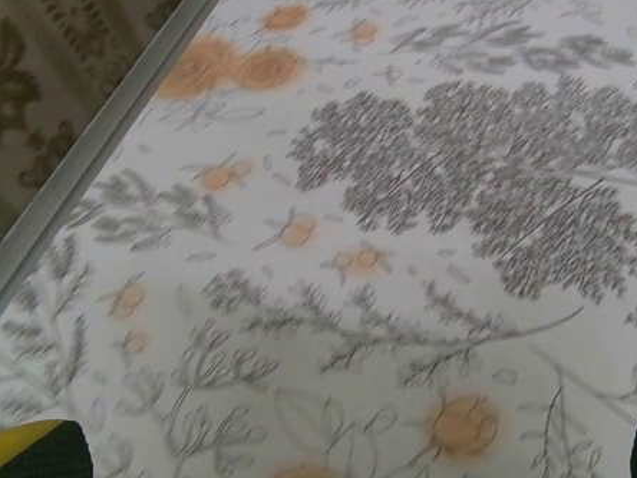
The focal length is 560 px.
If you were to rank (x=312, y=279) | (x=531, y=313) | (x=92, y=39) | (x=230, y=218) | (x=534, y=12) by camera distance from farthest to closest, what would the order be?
(x=92, y=39), (x=534, y=12), (x=230, y=218), (x=312, y=279), (x=531, y=313)

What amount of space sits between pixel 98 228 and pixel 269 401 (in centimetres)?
11.1

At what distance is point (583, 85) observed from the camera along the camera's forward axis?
0.230 m

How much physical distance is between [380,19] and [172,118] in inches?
4.50

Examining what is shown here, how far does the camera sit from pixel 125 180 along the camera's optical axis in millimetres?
253

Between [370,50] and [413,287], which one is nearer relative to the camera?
[413,287]

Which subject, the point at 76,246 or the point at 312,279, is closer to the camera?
the point at 312,279

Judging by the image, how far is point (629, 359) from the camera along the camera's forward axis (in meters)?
0.167

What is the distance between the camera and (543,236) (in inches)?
7.71

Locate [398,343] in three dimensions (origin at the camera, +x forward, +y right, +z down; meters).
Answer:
(0.185, 0.027, 0.035)

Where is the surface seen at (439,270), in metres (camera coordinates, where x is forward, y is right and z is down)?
(0.197, 0.043, 0.011)

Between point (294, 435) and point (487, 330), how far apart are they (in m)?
0.071

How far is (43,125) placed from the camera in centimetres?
32.1

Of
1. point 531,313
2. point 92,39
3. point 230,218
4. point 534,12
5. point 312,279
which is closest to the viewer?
point 531,313

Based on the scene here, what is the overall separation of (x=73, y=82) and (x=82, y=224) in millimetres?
133

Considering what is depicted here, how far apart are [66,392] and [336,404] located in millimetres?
97

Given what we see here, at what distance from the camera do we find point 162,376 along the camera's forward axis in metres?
0.197

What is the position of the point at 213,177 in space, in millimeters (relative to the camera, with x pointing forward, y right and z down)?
(243, -45, -27)

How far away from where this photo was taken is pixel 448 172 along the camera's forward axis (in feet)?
0.719

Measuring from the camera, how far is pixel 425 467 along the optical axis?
16.3cm

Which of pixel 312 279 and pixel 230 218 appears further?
pixel 230 218

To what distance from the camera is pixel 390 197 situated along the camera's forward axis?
21.9cm

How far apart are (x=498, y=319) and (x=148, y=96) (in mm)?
201
